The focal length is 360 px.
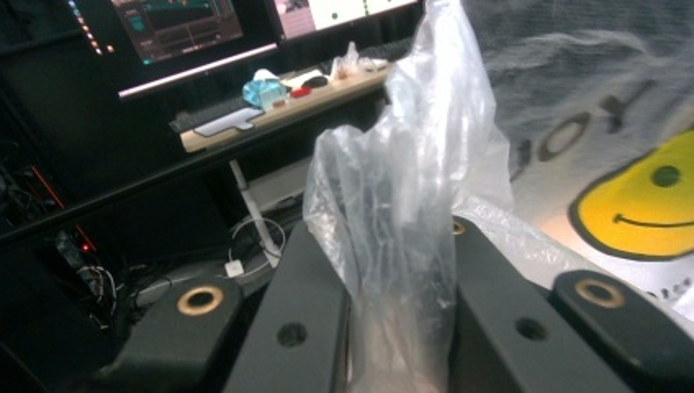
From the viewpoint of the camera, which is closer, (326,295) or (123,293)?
(326,295)

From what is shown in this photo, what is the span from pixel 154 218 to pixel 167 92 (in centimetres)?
56.7

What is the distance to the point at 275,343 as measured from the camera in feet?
0.173

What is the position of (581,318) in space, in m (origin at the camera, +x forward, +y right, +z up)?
(0.058, 0.039, -0.020)

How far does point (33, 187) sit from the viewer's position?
4.653 ft

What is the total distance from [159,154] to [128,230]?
0.385 meters

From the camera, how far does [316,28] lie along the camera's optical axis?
141.1 centimetres

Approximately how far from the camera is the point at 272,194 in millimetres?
1646

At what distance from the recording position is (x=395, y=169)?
7.3 cm

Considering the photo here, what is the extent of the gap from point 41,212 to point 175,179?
0.994m

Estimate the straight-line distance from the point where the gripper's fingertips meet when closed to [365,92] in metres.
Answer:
1.053

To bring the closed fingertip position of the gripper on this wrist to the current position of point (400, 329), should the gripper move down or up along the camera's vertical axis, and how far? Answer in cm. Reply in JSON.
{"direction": "down", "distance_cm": 3.1}

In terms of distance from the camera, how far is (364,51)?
146.3cm

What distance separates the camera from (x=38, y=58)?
1.300 metres

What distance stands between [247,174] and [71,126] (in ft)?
2.320

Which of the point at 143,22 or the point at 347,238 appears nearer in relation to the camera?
the point at 347,238

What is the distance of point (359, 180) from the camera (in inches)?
2.94

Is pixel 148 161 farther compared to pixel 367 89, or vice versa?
pixel 148 161

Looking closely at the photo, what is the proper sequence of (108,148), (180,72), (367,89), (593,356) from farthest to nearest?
(108,148) → (180,72) → (367,89) → (593,356)

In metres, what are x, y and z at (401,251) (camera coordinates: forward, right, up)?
(0.070, 0.011, -0.011)

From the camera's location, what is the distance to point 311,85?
4.064 feet

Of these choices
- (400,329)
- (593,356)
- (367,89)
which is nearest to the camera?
(593,356)

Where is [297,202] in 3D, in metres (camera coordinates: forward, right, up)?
(2.010, -0.285, -0.029)

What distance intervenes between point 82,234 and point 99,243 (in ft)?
0.241

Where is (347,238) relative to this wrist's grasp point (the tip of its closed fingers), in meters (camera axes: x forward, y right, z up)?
(-0.034, -0.005, -0.013)

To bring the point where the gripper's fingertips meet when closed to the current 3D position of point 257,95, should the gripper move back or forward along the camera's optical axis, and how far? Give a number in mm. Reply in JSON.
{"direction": "forward", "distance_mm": 1069}

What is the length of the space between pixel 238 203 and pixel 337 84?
72.6cm
